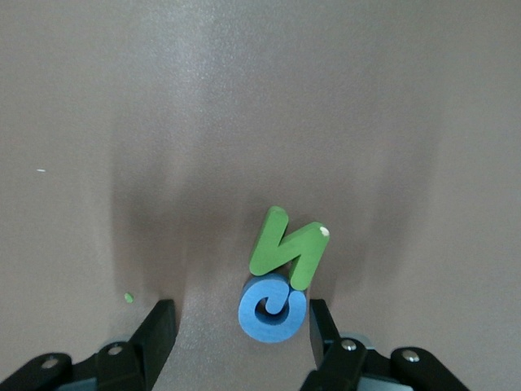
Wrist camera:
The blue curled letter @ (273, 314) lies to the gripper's right.
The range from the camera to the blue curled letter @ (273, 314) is 0.15 m.
